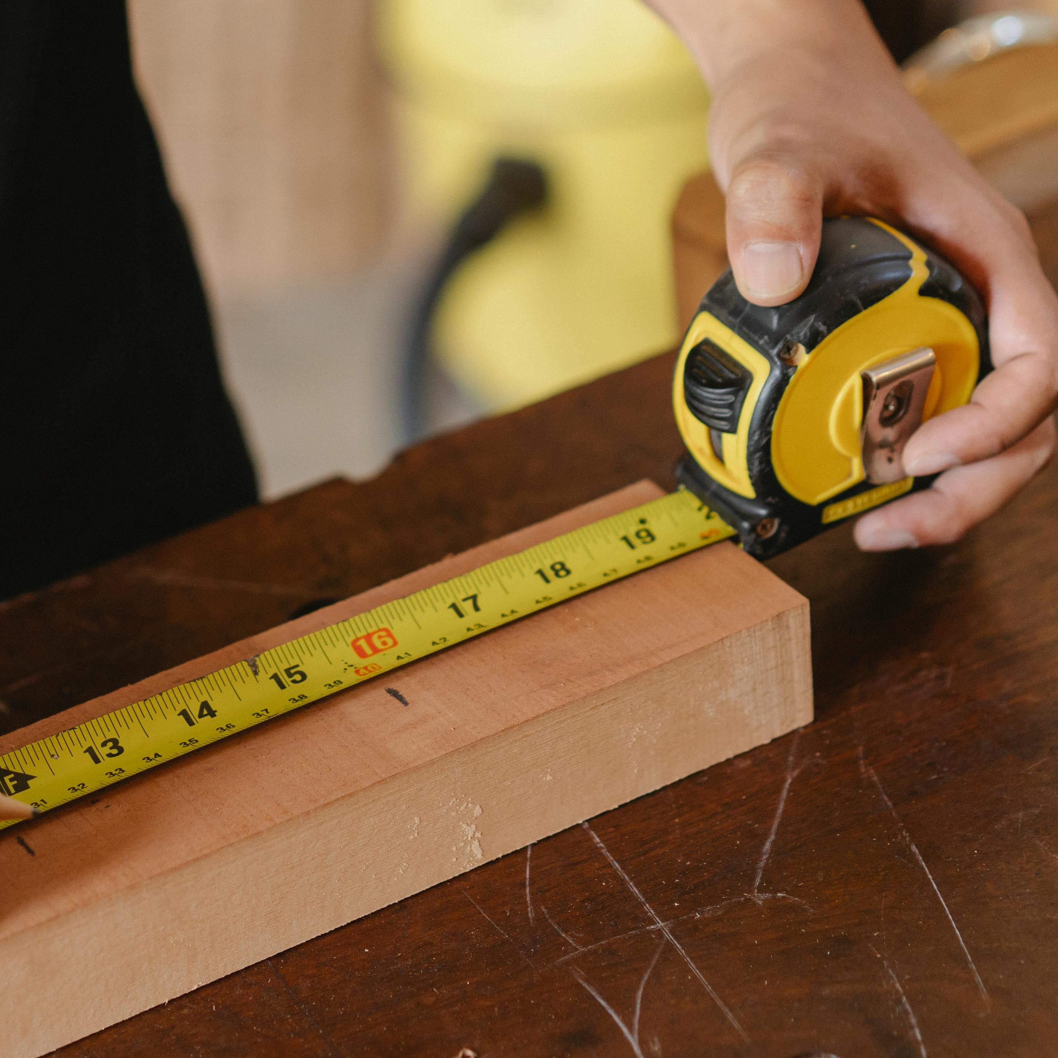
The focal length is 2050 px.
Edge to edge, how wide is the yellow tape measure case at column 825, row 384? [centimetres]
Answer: 8.0
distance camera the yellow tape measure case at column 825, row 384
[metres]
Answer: 0.478
